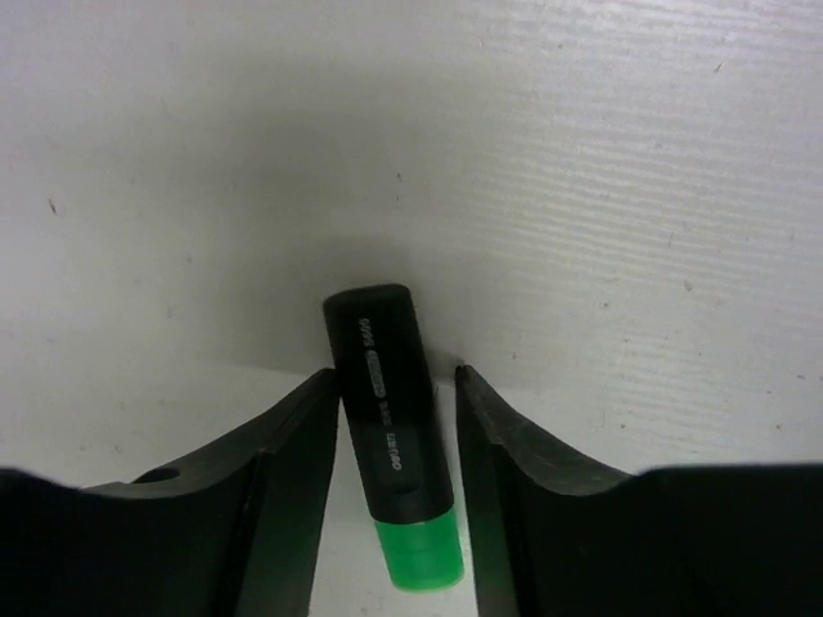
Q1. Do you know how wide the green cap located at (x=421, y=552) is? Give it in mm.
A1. 24 millimetres

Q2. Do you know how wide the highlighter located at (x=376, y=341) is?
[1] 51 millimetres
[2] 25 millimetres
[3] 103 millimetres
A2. [2]

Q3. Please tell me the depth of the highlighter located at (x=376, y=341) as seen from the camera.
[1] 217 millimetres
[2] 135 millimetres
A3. [2]

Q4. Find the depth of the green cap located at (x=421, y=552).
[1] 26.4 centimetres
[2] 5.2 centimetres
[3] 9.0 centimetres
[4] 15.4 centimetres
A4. [4]

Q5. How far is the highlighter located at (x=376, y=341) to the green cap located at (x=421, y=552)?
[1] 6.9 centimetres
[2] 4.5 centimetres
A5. [1]

